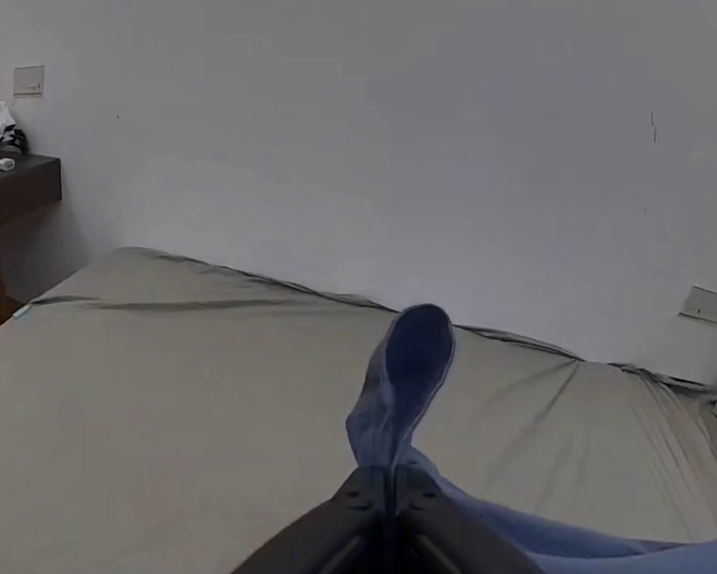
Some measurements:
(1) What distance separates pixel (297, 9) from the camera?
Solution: 798 mm
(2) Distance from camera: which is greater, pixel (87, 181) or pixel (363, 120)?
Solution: Pixel (87, 181)
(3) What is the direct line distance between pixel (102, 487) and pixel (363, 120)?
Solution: 865 mm
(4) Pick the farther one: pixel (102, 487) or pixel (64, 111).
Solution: Pixel (64, 111)
